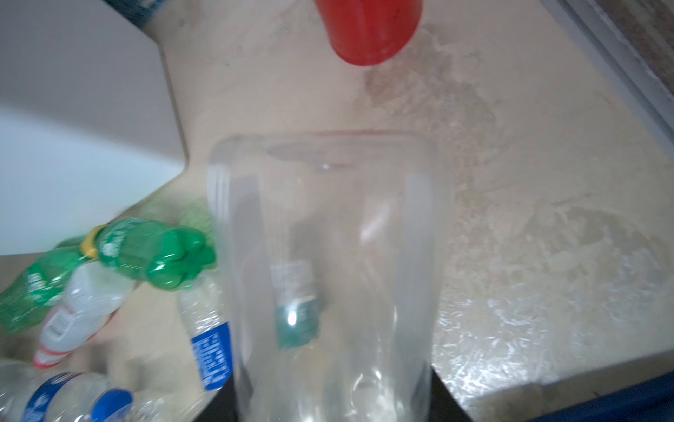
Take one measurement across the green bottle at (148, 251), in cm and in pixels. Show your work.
Physical span ≈ 5.7 cm
Opposite edges: (143, 280), (154, 221)
Span in the image = √((154 - 143)² + (280 - 221)²) = 60 px
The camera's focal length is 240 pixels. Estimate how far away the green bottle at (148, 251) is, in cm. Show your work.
Depth = focal length × physical span / span in the image = 240 × 5.7 / 60 = 22.8 cm
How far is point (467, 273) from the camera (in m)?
0.192
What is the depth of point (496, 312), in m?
0.183
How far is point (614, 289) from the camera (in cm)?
16.3
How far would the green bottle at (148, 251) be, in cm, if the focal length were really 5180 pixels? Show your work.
Depth = focal length × physical span / span in the image = 5180 × 5.7 / 60 = 492.1 cm
